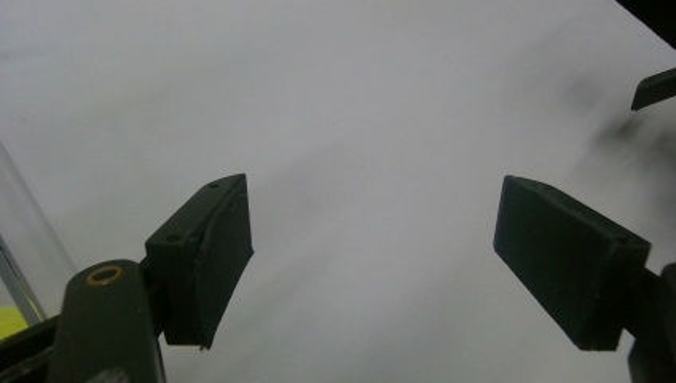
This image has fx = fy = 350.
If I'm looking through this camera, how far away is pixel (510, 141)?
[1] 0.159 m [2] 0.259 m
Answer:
2
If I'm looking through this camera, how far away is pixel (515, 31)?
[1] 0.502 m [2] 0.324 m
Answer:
2
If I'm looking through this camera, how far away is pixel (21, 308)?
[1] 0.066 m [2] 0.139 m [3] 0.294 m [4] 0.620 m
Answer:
2
